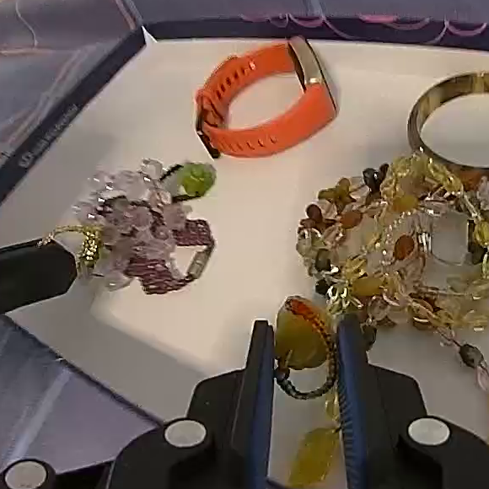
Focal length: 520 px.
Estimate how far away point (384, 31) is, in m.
0.222
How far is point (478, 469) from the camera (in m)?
0.068
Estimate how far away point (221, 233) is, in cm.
20.2
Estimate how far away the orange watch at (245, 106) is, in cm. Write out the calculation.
Physical size ~ 6.1 cm
Endpoints: (196, 122), (327, 82)
Size in the image = sqrt((327 - 196)**2 + (122 - 82)**2) = 137 px
Depth = focal length * physical size / size in the image = 520 * 6.1 / 137 = 23.2 cm
